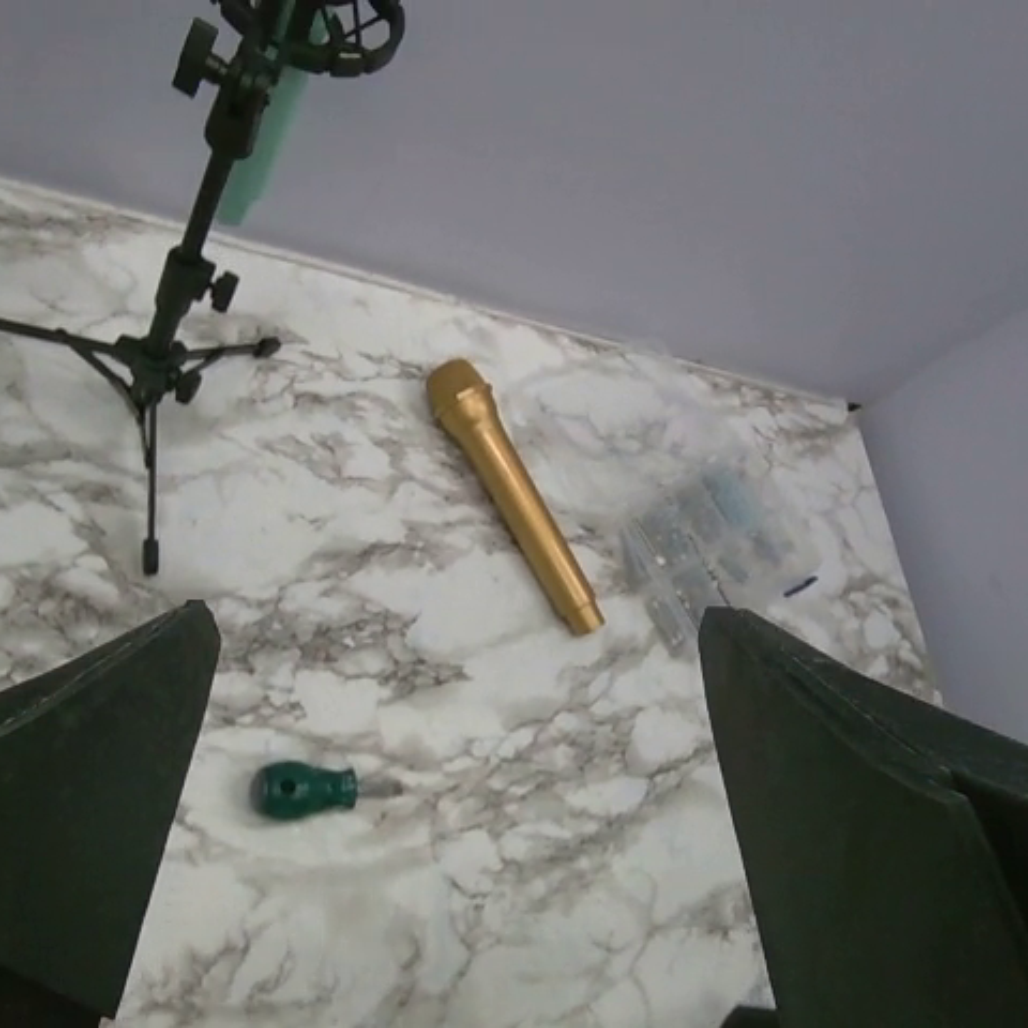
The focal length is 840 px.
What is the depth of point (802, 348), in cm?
88.5
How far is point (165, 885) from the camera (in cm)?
44.7
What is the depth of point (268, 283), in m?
0.64
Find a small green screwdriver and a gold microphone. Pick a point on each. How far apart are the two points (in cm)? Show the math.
Small green screwdriver: pixel (290, 791), depth ~ 46.8 cm
Gold microphone: pixel (461, 397), depth ~ 63.4 cm
Gap in the image plane ~ 26.1 cm
Depth gap = 63.4 - 46.8 = 16.6 cm
Total distance = sqrt(gap in the image plane**2 + depth gap**2) = sqrt(26.1**2 + 16.6**2) = 30.9 cm
